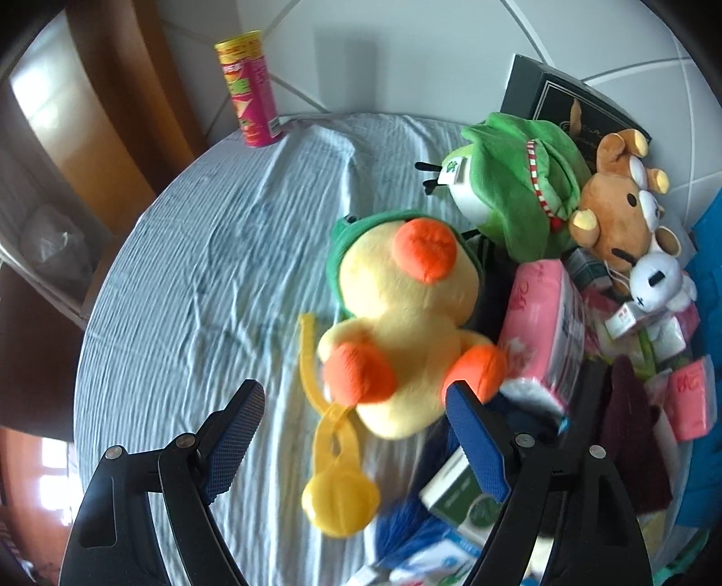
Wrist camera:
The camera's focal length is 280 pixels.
Q: I'd like to know the distance between the beak located at (427, 253) and the can located at (251, 90). Round it.
A: 37 centimetres
Q: distance from camera to the yellow strap located at (332, 433)? Round it.
A: 19 centimetres
Q: How far is the yellow strap located at (332, 433) to the duck located at (402, 325)? Round it.
A: 10 centimetres
Q: Is the beak located at (427, 253) nearer the camera than the striped cloth located at (190, 280), or is it the reverse?
A: the beak
Q: Of the duck located at (402, 325) and the can located at (251, 90), which is a longer way from the camera?
A: the can
